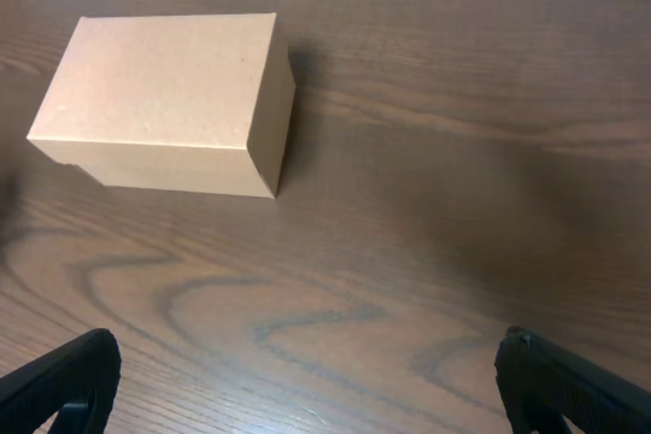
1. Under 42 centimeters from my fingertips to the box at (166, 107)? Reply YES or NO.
YES.
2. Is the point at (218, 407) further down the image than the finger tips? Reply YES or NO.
YES.
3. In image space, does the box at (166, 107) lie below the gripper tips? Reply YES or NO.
NO.
